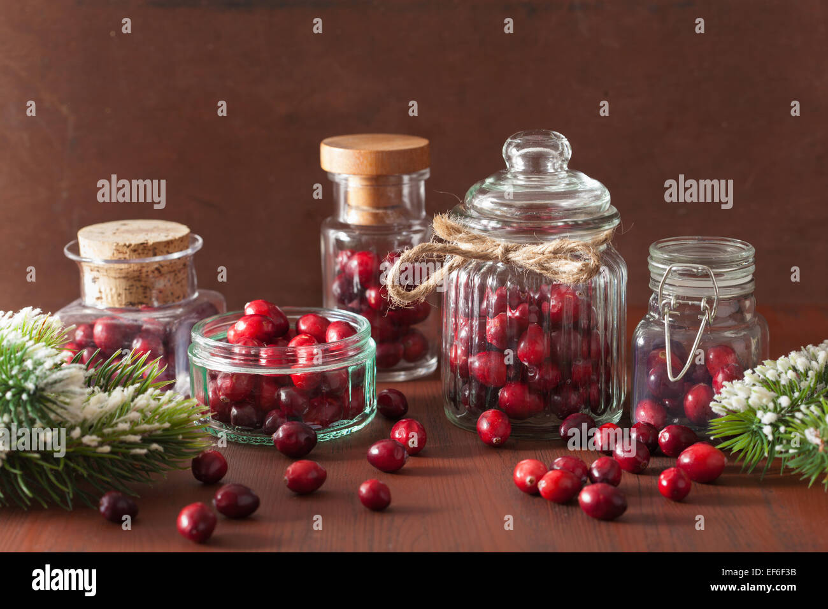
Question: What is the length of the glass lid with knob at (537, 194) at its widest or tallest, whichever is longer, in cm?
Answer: Approximately 7.2 centimeters.

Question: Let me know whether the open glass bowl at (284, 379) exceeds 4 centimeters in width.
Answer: Yes.

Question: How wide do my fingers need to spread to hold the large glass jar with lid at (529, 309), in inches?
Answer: Roughly 3.3 inches.

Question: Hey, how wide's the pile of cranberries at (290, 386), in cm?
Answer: 7.3 centimeters or so.

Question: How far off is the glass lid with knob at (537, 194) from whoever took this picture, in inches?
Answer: About 25.3 inches from the camera.

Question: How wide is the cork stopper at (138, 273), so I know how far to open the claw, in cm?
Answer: My estimate is 5.4 centimeters.

